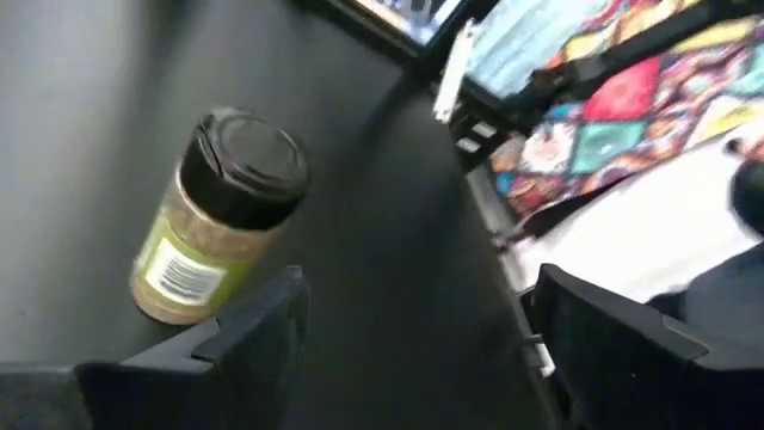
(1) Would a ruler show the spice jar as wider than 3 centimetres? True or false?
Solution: true
